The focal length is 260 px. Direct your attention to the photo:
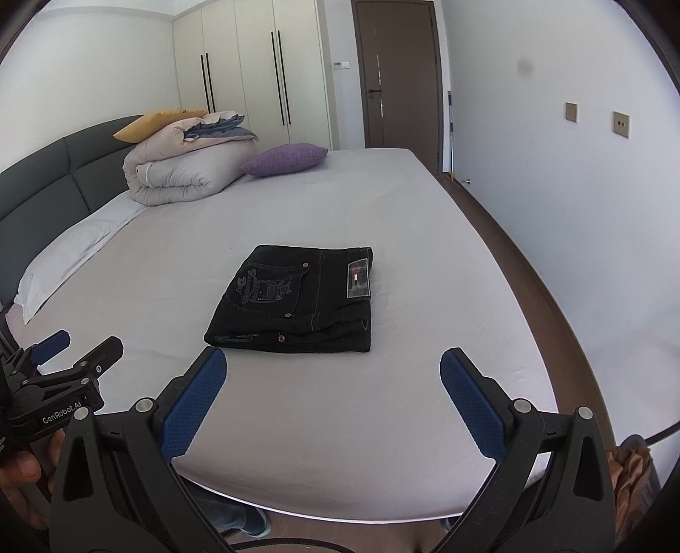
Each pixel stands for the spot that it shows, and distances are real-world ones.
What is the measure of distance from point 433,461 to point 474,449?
5.3 centimetres

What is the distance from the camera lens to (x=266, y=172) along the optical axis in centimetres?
121.6

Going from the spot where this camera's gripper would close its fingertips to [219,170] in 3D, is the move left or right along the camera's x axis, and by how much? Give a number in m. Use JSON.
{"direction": "left", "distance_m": 0.571}

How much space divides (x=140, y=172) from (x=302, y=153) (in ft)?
2.98

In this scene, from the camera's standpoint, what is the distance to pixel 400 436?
0.874 ft

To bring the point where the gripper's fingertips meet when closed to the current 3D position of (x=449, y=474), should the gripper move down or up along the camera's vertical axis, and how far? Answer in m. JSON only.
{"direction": "down", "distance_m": 0.182}

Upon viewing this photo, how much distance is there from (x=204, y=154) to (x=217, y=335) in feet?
3.61

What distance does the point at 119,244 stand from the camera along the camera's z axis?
0.83 m

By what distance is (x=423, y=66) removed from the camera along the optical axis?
2.37 m

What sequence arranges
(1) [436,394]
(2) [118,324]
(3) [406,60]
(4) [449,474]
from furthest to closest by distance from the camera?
(3) [406,60] → (2) [118,324] → (1) [436,394] → (4) [449,474]

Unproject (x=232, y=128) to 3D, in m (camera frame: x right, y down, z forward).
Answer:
(-0.616, -0.895, 1.291)

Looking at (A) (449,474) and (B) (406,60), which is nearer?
(A) (449,474)

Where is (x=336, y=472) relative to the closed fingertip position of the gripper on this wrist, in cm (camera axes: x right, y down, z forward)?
(-0.1, 17.8, 10.7)

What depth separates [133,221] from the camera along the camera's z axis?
1.05m

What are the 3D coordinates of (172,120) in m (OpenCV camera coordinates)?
(-0.872, -0.848, 1.007)

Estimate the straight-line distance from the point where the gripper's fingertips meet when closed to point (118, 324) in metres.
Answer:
0.58

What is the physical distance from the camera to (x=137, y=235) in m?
0.86

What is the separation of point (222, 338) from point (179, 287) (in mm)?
252

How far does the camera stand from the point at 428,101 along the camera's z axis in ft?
8.71

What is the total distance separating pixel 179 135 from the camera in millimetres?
963

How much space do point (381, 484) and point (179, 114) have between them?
164.0 centimetres

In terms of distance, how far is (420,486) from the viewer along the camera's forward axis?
21.0 cm

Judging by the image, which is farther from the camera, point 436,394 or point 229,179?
point 229,179

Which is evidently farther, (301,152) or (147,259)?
(301,152)

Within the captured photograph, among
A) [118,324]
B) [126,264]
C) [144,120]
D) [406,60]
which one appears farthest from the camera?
[406,60]

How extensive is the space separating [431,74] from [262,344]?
3.64 m

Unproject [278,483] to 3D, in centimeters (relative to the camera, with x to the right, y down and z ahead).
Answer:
(-6.5, 22.8, 22.4)
